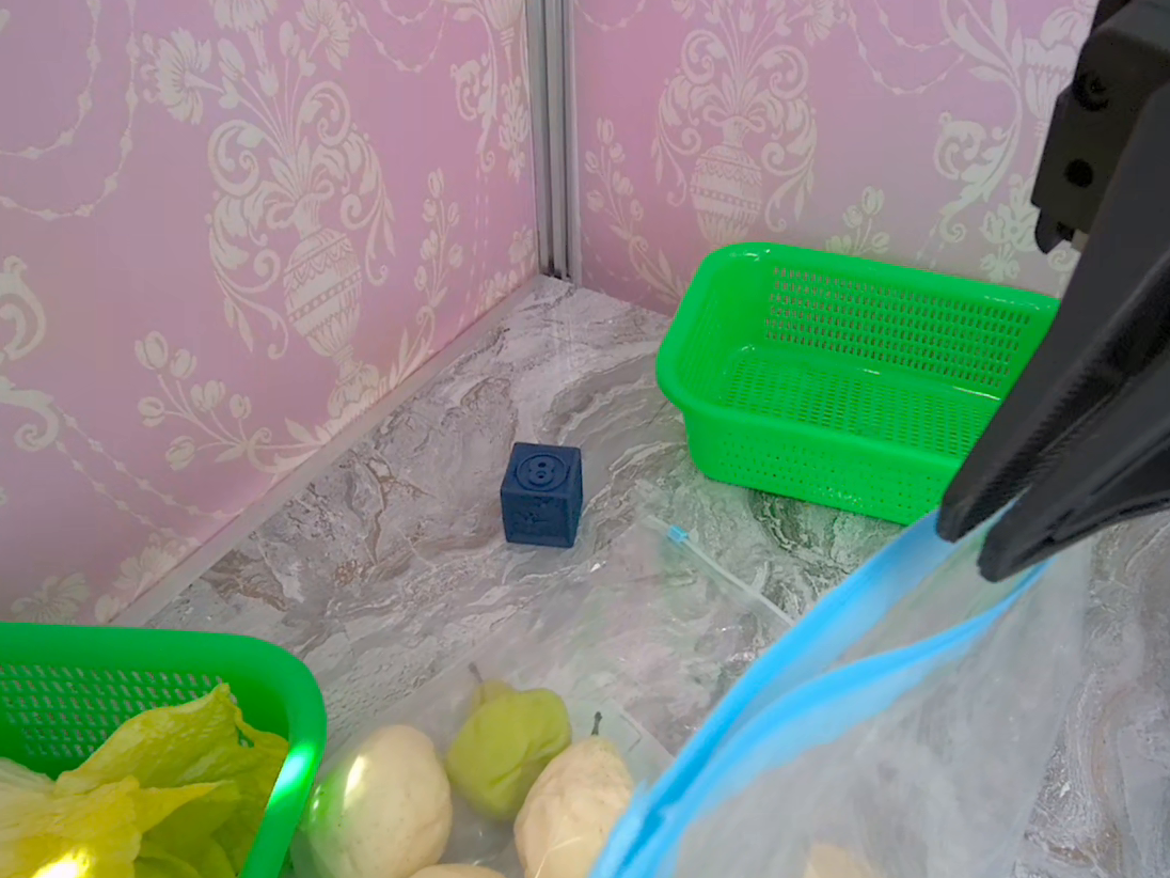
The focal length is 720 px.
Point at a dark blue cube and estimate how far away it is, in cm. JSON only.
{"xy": [544, 468], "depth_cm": 55.1}
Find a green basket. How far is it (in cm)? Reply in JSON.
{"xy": [837, 370], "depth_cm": 73.4}
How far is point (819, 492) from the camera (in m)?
0.590
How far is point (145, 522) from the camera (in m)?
0.516
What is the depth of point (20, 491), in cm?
43.5
